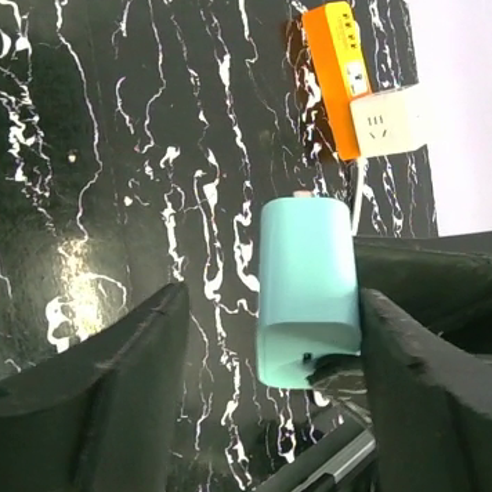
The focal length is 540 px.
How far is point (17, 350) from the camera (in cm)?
31.5
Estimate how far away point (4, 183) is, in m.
0.315
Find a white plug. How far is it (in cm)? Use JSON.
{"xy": [390, 116], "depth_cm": 52.6}
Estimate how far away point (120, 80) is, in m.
0.381
